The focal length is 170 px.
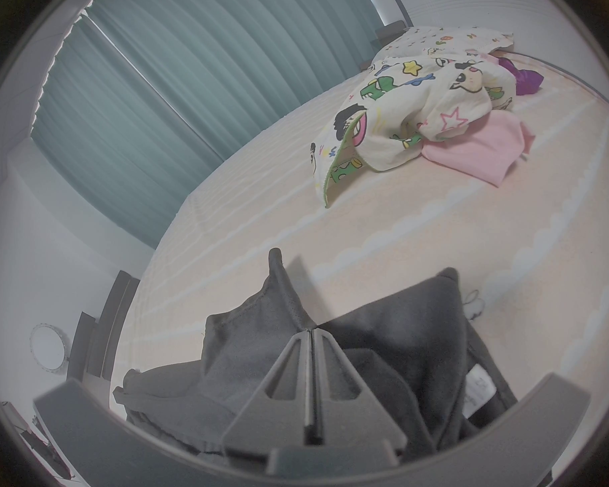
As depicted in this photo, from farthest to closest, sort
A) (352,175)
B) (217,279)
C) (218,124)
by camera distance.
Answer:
(218,124), (217,279), (352,175)

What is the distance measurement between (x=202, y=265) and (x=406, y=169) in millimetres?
355

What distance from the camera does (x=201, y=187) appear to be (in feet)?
2.930

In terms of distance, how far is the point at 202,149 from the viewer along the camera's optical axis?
127.0 cm

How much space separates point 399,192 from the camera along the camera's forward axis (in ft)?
0.505

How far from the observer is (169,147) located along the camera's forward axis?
1179 mm

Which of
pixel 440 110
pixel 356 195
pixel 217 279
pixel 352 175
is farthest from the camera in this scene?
pixel 217 279

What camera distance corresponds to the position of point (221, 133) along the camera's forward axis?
119.6 cm

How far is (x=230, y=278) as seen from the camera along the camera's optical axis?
22.4cm

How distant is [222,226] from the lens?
13.54 inches

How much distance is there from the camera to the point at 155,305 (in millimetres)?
348

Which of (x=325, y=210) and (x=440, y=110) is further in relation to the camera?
(x=325, y=210)

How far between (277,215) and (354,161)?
0.415 ft

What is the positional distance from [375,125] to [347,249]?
12.0 cm

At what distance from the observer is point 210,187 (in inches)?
27.32

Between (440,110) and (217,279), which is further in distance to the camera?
(217,279)

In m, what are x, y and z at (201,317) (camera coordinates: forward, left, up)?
(0.213, 0.147, -0.105)

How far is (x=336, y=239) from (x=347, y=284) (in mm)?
48

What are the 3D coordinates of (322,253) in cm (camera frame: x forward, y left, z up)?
(16.5, -1.7, -0.9)

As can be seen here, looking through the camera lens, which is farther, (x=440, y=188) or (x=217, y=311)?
(x=217, y=311)

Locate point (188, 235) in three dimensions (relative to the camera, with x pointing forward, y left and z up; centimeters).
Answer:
(46.8, 35.3, 2.3)

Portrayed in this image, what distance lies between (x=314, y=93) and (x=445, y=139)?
140.8 centimetres

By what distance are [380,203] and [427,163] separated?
0.075m
